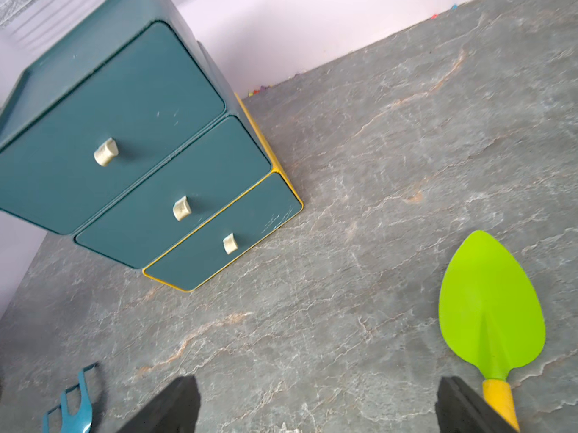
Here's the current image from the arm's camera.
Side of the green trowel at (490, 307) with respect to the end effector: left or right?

right

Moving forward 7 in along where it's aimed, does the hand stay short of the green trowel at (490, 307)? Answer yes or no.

No.

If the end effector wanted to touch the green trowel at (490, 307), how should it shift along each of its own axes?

5.6 in to the right, 2.5 in down, 4.7 in forward.

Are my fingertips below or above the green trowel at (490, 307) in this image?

Below.

